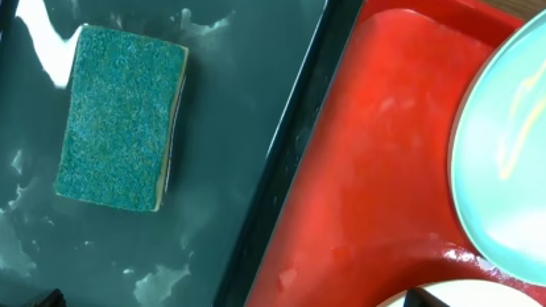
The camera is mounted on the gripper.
Hey, how wide's the green rectangular sponge (cm)? Roughly is fine. 5 cm
Checking: how far is the green rectangular sponge from my camera right now (cm)? Roughly is fine. 22 cm
Roughly how long would you say the green rectangular sponge is (cm)? Roughly is fine. 9 cm
